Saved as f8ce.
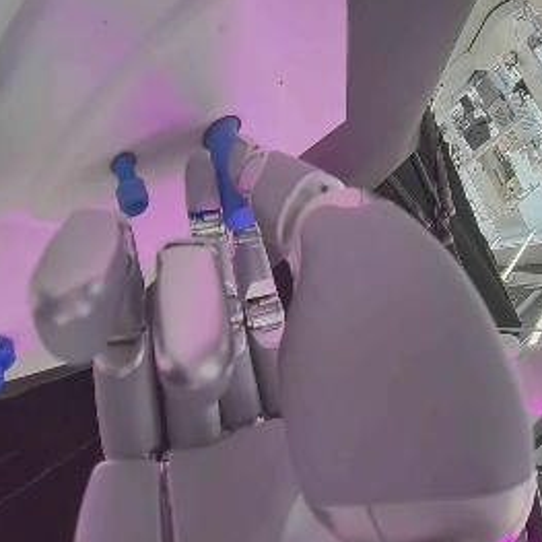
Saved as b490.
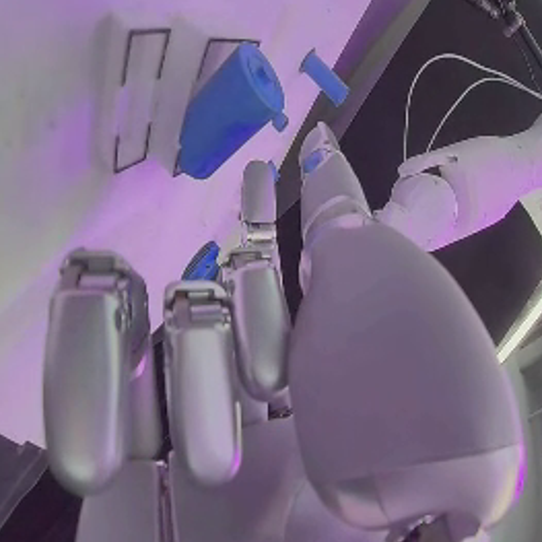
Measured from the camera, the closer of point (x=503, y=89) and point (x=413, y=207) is point (x=413, y=207).
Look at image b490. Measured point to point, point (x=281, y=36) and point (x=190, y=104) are 8.9 cm apart.
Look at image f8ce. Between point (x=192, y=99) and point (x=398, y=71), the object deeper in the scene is point (x=398, y=71).
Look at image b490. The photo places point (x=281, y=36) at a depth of 16.4 cm.
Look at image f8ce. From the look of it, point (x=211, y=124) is 13.1 cm from the camera.
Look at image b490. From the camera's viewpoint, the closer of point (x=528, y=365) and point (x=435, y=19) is point (x=435, y=19).
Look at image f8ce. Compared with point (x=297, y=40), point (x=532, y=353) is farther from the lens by 16.6 cm.
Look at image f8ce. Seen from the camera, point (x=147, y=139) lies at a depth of 11.4 cm.
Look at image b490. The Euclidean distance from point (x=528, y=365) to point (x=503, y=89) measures 342.4 cm.
